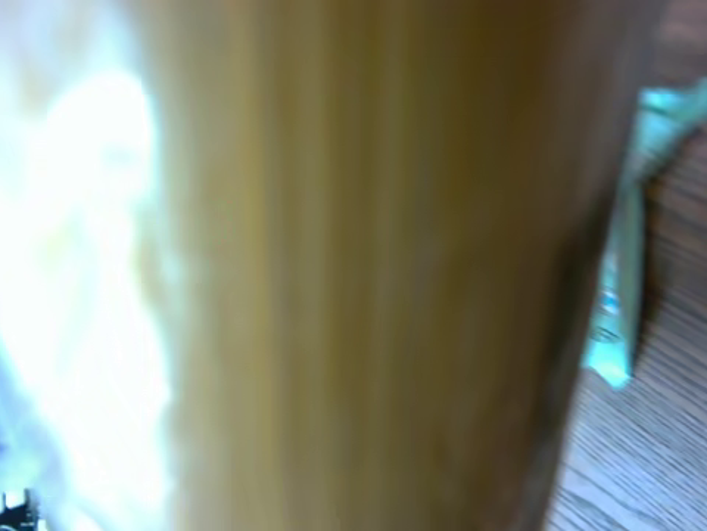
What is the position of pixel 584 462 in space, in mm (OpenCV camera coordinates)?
(114, 98, 243)

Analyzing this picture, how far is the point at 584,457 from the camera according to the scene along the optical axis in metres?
0.243

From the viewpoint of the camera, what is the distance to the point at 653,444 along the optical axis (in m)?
0.220

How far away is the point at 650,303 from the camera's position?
214mm

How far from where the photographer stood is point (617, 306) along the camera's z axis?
0.722ft

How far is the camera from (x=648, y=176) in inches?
8.23

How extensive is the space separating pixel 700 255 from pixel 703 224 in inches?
0.49

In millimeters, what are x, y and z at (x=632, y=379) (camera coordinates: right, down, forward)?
(126, 52, 223)

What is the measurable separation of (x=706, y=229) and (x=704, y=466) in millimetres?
99

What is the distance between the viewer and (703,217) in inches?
7.75

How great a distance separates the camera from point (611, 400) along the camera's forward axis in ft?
0.757

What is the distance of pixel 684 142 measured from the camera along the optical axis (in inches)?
7.81

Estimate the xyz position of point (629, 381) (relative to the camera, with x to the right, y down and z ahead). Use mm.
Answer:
(126, 53, 224)

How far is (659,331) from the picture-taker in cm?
21.3
